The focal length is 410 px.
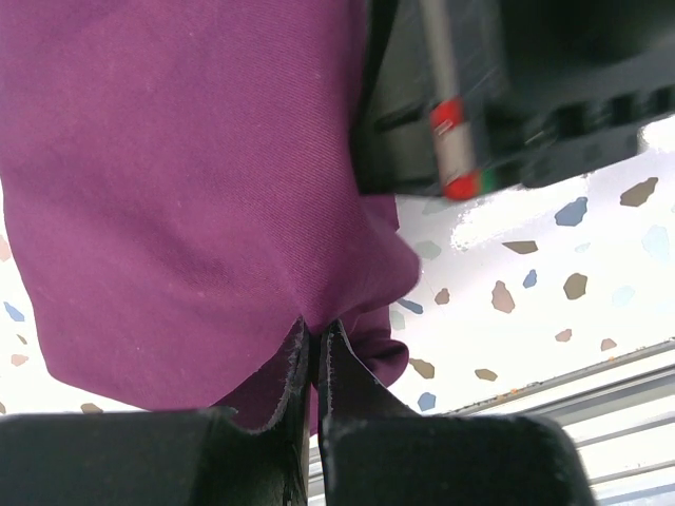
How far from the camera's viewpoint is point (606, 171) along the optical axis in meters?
0.21

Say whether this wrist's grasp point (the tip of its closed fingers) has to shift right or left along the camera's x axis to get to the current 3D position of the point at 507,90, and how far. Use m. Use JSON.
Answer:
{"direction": "right", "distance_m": 0.036}

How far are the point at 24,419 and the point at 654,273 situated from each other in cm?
26.7

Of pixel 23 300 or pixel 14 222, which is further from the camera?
pixel 23 300

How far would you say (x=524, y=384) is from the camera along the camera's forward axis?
25.2 cm

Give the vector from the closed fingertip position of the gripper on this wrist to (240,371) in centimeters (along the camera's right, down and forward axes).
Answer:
(-4.3, 3.3, 5.6)

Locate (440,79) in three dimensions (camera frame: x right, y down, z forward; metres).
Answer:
(0.019, -0.035, 0.081)

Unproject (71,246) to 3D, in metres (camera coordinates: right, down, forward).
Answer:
(-0.146, -0.006, 0.218)

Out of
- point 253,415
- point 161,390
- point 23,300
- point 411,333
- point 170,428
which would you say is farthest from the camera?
point 23,300

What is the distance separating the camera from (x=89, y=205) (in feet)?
0.68

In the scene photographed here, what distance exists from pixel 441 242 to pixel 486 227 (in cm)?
2.6

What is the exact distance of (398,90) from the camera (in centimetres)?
12.7

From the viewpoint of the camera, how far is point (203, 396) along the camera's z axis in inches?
8.58

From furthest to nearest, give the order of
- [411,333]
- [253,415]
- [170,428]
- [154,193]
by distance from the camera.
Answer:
[411,333] > [154,193] > [253,415] > [170,428]

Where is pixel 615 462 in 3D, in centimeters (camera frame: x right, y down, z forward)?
(16.9, 12.9, 25.4)

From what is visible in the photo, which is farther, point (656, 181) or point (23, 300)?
point (23, 300)

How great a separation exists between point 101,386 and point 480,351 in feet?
0.75

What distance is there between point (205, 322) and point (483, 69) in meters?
0.17

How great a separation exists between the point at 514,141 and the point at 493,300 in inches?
7.02

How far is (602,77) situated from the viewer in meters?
0.08

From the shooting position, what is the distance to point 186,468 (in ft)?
0.10

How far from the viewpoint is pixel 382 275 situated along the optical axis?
149mm

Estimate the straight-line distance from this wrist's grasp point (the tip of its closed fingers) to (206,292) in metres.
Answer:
0.07

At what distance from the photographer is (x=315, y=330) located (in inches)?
5.09

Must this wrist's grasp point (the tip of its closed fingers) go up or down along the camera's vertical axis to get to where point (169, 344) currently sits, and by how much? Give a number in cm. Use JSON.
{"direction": "down", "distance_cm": 2.2}

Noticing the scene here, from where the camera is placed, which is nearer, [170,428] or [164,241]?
[170,428]
